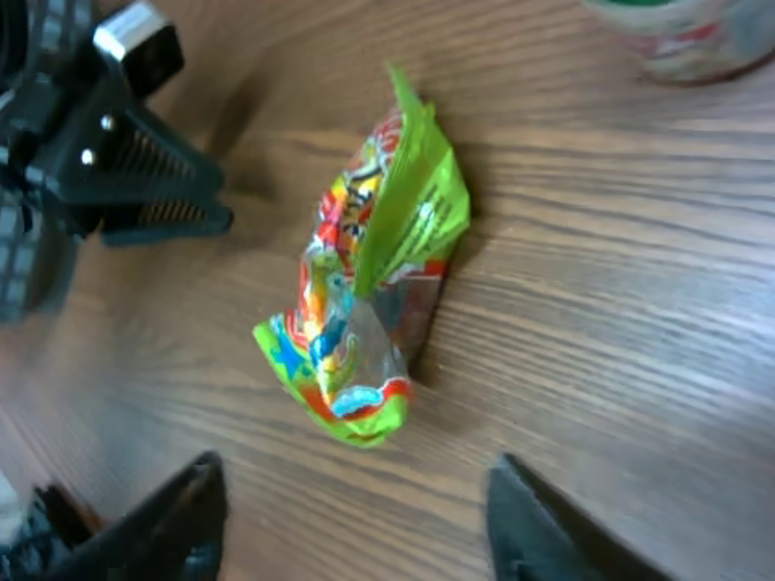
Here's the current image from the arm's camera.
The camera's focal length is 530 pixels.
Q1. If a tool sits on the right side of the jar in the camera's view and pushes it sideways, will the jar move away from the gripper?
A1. no

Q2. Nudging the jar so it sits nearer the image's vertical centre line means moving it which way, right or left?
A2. left

